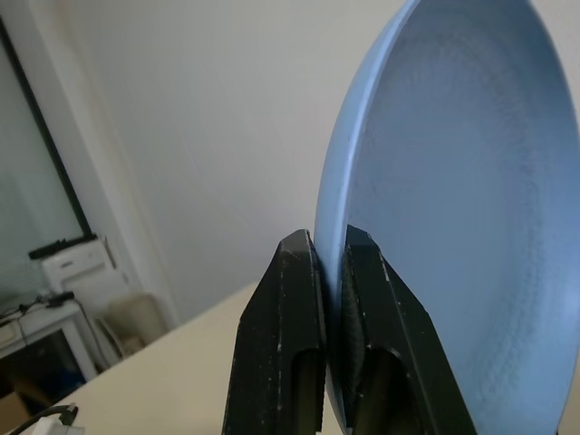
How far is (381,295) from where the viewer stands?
0.07 m

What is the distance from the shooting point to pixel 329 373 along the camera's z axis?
7.5 cm

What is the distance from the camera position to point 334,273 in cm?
7.3

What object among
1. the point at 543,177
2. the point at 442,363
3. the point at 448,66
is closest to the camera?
the point at 442,363

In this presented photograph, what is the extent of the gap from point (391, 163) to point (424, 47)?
41 mm

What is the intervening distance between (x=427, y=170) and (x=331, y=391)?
9.4 cm

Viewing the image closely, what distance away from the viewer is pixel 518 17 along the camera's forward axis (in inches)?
5.47

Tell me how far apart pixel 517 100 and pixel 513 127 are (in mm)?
13

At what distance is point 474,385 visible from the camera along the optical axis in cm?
16.0

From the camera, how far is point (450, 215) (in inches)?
6.01

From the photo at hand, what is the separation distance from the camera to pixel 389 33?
8.4 cm

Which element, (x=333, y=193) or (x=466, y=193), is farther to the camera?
(x=466, y=193)

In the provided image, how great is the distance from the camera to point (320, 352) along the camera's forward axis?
2.39 inches

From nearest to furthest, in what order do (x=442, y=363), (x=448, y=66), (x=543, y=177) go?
1. (x=442, y=363)
2. (x=448, y=66)
3. (x=543, y=177)

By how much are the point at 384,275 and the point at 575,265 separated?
0.571 ft

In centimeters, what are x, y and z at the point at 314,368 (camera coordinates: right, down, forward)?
(0.5, 2.6, 6.2)

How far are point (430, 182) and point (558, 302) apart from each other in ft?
0.36

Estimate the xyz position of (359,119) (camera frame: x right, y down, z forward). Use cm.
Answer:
(1.6, -2.1, 7.7)

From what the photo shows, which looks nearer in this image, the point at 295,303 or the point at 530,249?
the point at 295,303

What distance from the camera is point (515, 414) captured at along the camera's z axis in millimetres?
158

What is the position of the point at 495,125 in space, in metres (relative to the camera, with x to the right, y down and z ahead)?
(0.098, -0.043, 0.166)

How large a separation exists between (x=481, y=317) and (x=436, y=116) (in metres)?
0.10
